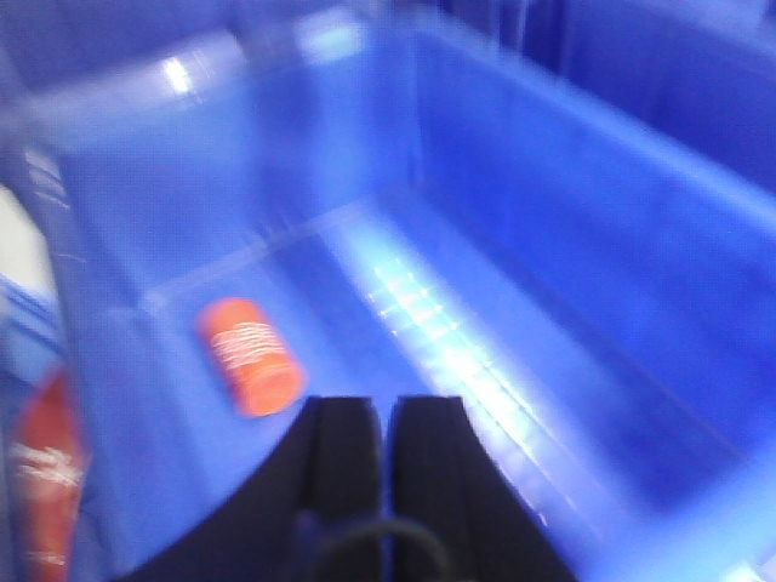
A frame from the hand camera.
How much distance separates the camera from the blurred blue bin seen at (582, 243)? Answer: about 41.6 centimeters
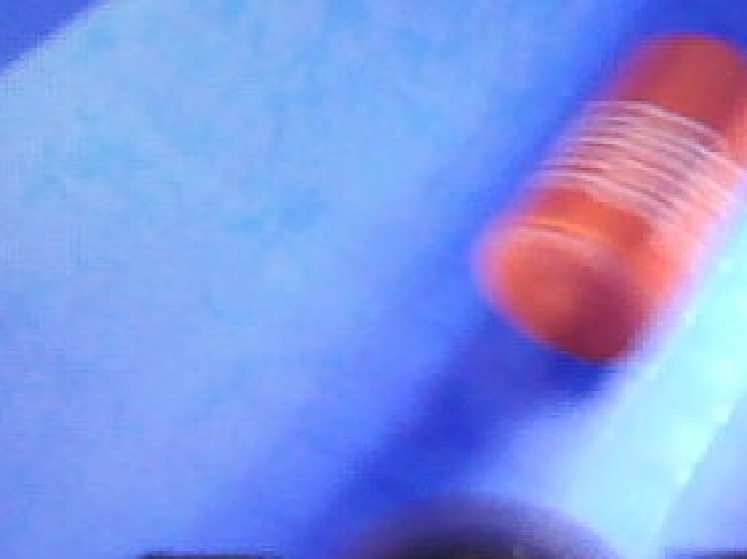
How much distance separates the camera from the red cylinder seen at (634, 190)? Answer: about 31.5 centimeters
